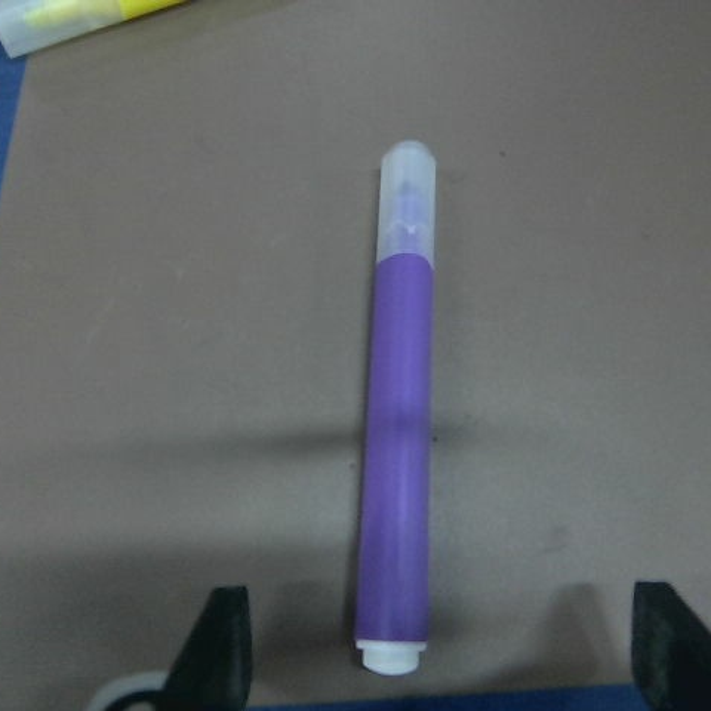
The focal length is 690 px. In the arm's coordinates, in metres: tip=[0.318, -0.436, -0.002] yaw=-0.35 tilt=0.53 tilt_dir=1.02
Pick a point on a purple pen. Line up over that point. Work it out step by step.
Purple pen: at (399, 491)
Going straight down, the gripper lands at: (436, 604)
Error right in the image ≈ -0.009 m
Error up in the image ≈ 0.025 m
Image right, in the arm's axes = (cos(yaw), sin(yaw)) = (cos(-0.35), sin(-0.35)) = (0.939, -0.343)
Image up, in the arm's axes = (-sin(yaw), cos(yaw)) = (0.343, 0.939)
Move = error right * image right + error up * image up = -0.009 * (0.939, -0.343) + 0.025 * (0.343, 0.939) = (0.000, 0.027) m
Target = tip + move = (0.318, -0.436) + (0.000, 0.027) = (0.318, -0.409) m
Length of the move = sqrt(0.000^2 + 0.027^2) = 0.027 m
Lined up to begin with (within 0.02 m)? 0.027 >= 0.02, so no
